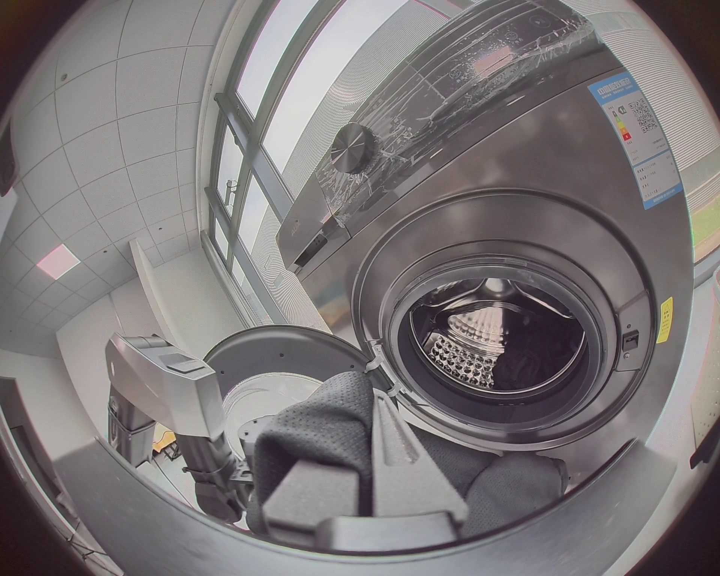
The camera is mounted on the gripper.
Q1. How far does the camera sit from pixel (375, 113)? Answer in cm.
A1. 16.6 centimetres

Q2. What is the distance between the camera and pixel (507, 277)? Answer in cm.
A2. 16.8 centimetres

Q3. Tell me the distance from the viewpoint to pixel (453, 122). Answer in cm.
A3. 12.7 centimetres

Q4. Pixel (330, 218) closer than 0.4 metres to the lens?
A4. yep

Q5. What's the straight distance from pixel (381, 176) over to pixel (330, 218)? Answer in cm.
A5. 9.7 centimetres

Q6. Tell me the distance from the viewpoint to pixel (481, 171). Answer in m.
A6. 0.138 metres

